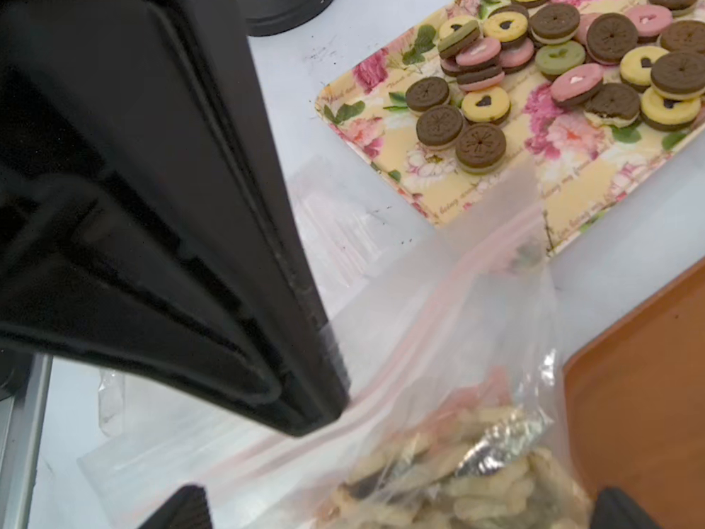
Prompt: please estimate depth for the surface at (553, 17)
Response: Around 0.301 metres.

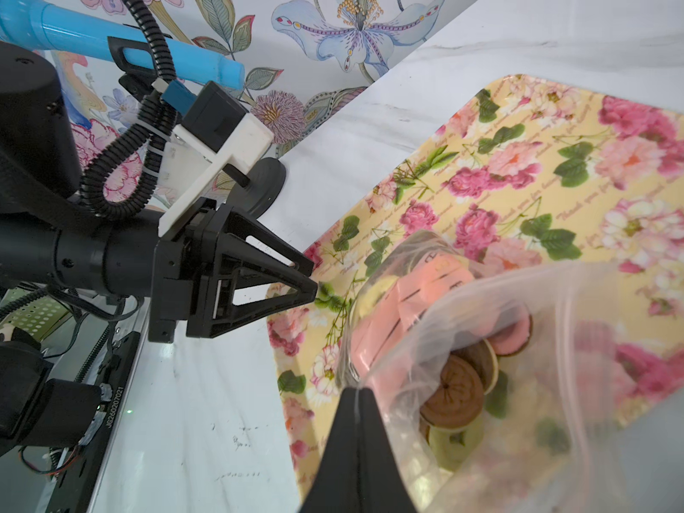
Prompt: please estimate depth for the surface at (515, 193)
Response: Around 0.193 metres.

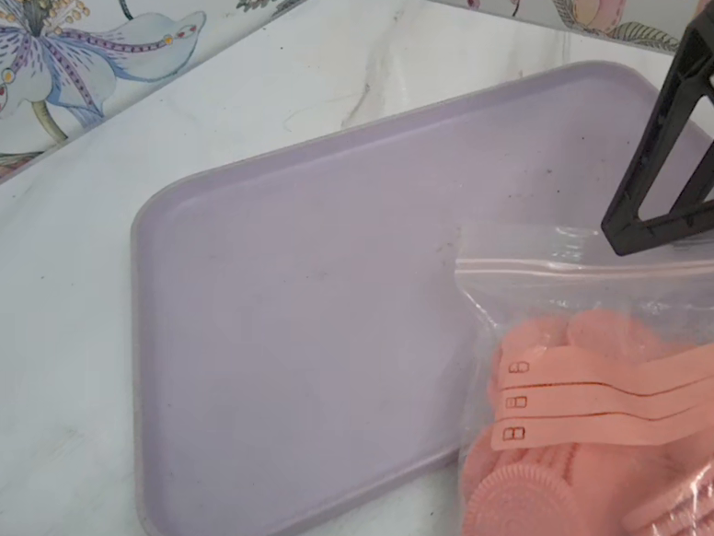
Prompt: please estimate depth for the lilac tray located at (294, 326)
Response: Around 0.307 metres.

